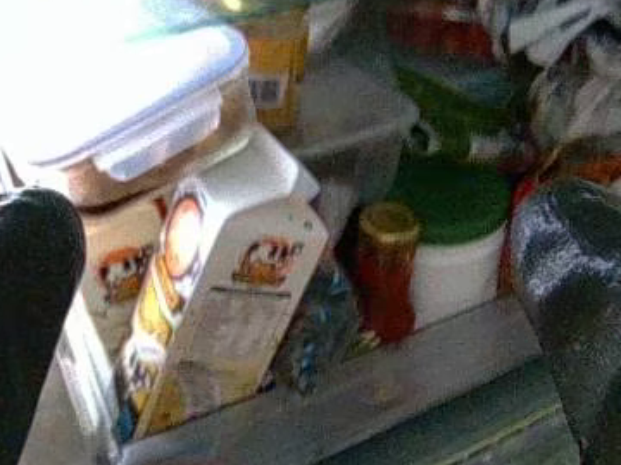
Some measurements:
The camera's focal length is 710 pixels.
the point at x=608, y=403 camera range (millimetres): 82
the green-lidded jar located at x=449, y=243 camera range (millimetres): 501
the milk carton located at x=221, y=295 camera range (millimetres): 412
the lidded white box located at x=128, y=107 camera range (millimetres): 352
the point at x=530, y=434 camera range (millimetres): 569
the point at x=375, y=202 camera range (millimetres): 490
